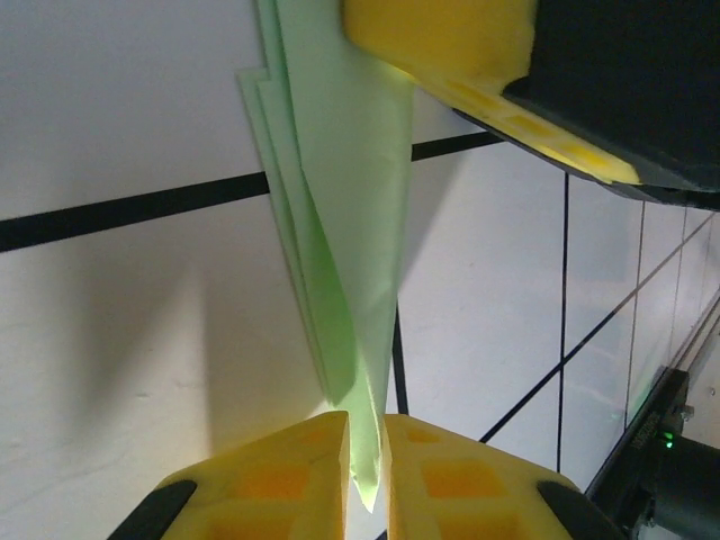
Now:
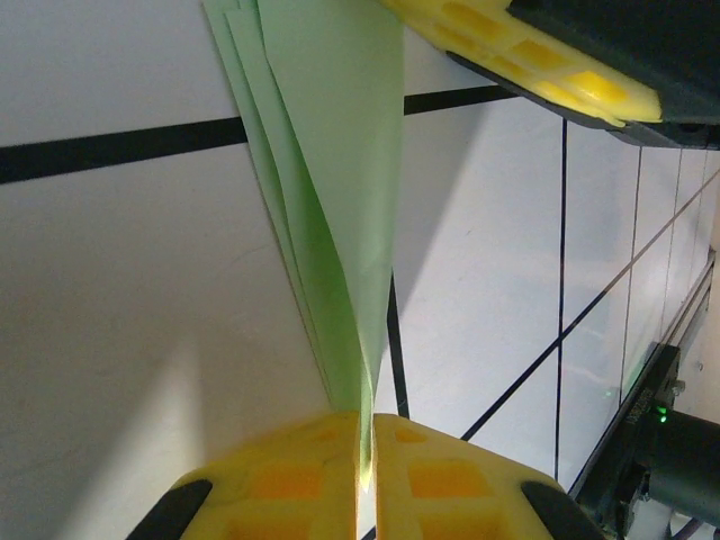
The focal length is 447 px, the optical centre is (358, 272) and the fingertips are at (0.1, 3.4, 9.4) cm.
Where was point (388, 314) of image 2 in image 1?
[393, 343]
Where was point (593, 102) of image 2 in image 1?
[581, 159]
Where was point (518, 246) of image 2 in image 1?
[520, 275]
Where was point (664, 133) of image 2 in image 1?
[647, 192]
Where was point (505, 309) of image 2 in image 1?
[508, 336]
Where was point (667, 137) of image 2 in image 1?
[650, 195]
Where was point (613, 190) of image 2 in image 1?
[618, 218]
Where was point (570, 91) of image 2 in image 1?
[562, 148]
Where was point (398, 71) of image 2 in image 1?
[407, 123]
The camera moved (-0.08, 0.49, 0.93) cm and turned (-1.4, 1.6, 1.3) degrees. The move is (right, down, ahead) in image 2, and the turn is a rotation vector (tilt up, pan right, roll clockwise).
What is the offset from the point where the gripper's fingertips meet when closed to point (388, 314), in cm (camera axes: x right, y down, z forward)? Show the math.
Same point in image 1: (393, 343)
Lens distortion: small
With the camera's turn undone = (393, 343) rotated by (1.4, -1.6, -1.3) degrees = (382, 331)
Shift in y = 331 - 314 = 17 px
Pixels from centre = 331 - 272 = 59 px
Depth = (focal length * move down - pixels from centre * move ahead) / shift = (447 * 0.49 - 59 * 0.93) / 17 = (219.03 - 54.87) / 17 = 164.16 / 17 = 9.7 cm
Right of the camera = (x - centre x) * depth / focal length = (388 - 358) * 9.7 / 447 = 0.7 cm
Down from the camera = (y - centre y) * depth / focal length = (314 - 272) * 9.7 / 447 = 0.9 cm
From the fingertips = (right, down, depth) - fingertips = (0.7, 0.9, 9.7) - (0.1, 3.4, 9.4) = (0.6, -2.5, 0.3) cm
Would the fingertips close on that exact spot? no
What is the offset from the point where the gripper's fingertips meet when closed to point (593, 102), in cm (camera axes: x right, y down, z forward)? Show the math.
Same point in image 1: (581, 159)
Lens distortion: small
With the camera's turn undone = (581, 159) rotated by (1.4, -1.6, -1.3) degrees = (564, 144)
Shift in y = 144 - 102 = 42 px
Pixels from centre = 144 - 272 = -128 px
Depth = (focal length * move down - pixels from centre * move ahead) / shift = (447 * 0.49 - (-128) * 0.93) / 42 = (219.03 - (-119.04)) / 42 = 338.07 / 42 = 8.0 cm
Right of the camera = (x - centre x) * depth / focal length = (593 - 358) * 8.0 / 447 = 4.2 cm
Down from the camera = (y - centre y) * depth / focal length = (102 - 272) * 8.0 / 447 = -3.0 cm
From the fingertips = (right, down, depth) - fingertips = (4.2, -3.0, 8.0) - (0.1, 3.4, 9.4) = (4.1, -6.4, -1.4) cm
Would the fingertips close on that exact spot? no
